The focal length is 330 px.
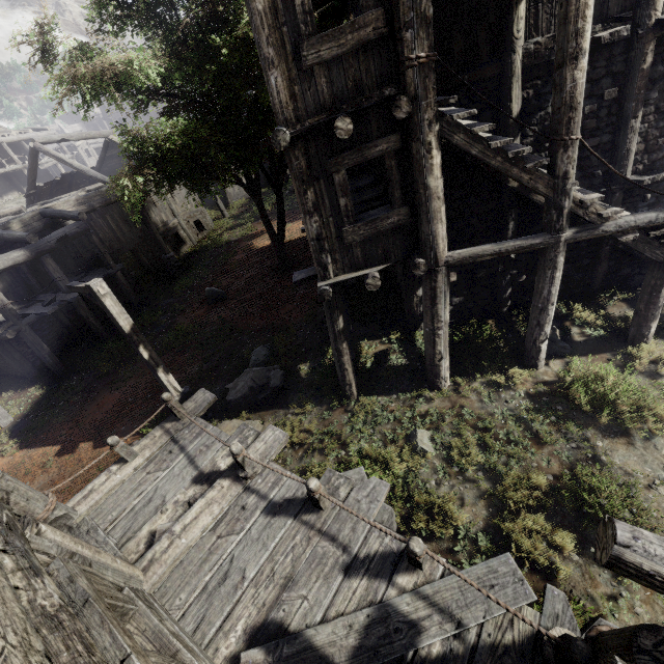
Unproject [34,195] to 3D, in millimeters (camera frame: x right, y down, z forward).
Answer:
(-19445, -8925, 21719)

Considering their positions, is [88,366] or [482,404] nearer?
[482,404]

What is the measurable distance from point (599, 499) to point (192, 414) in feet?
24.8

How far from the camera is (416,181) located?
5918 millimetres

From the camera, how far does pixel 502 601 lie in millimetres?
3764

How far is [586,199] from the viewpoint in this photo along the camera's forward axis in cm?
598

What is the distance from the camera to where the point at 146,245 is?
795 inches

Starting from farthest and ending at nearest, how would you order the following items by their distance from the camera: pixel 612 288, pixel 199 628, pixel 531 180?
1. pixel 612 288
2. pixel 531 180
3. pixel 199 628

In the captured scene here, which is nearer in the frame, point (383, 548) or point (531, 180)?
point (383, 548)

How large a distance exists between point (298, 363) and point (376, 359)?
2474 millimetres

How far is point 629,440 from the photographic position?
6363mm

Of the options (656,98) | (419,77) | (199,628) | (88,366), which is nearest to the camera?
(199,628)

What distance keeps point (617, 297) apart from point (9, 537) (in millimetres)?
12640

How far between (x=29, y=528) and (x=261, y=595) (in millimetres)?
2739

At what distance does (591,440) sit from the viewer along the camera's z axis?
6574mm

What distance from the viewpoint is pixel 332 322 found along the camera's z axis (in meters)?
7.57

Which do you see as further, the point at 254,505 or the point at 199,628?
the point at 254,505

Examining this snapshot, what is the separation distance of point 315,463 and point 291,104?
7.19 metres

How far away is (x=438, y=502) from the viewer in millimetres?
6344

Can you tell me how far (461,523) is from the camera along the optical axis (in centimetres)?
602

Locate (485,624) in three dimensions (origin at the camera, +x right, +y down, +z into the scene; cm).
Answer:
(170, 324, 368)

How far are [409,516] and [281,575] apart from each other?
298cm

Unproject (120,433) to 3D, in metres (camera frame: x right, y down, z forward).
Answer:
(-6.74, 3.23, 10.60)
